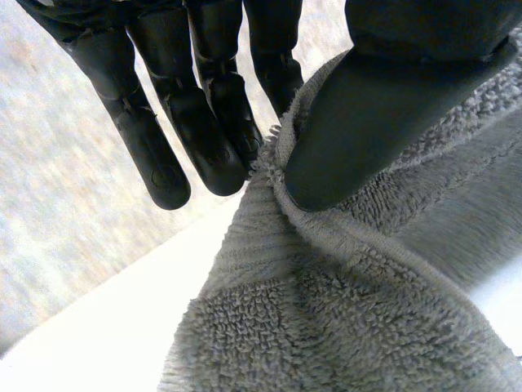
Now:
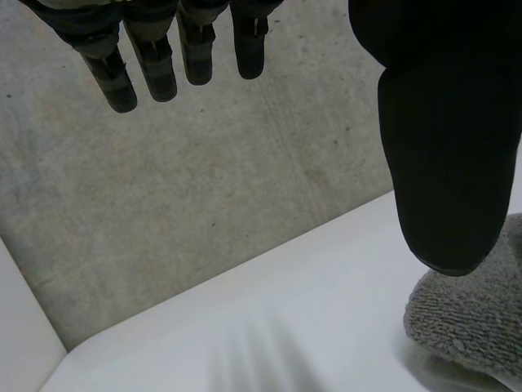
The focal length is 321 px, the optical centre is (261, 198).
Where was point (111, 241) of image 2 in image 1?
[31, 227]
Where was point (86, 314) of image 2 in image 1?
[16, 313]
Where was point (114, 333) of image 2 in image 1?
[52, 326]
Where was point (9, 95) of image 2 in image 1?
out of view
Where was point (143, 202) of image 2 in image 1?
[63, 178]
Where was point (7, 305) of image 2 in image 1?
out of view
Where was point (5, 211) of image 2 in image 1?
out of view
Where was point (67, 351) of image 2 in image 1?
out of view
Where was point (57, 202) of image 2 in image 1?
out of view
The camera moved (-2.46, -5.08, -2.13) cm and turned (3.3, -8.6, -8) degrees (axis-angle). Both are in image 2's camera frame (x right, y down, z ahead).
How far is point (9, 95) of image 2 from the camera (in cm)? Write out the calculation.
Same point in image 1: out of view, so can't triangulate
Depth ≈ 56.9 cm
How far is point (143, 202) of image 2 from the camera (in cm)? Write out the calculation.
Same point in image 1: (63, 178)
Lens distortion: small
Corrected for the turn = (63, 178) rotated by (-3.3, 8.6, 8) degrees = (128, 175)
Disparity in y = 175 − 202 = -27 px
Pixels from centre = 175 − 198 = -23 px
Depth = (focal length × move down − pixels from centre × move ahead) ÷ disparity = (321 × (-5.08) − (-23) × (-2.13)) ÷ (-27) = (-1630.68 − 48.99) ÷ (-27) = -1679.67 ÷ (-27) = 62.2 cm
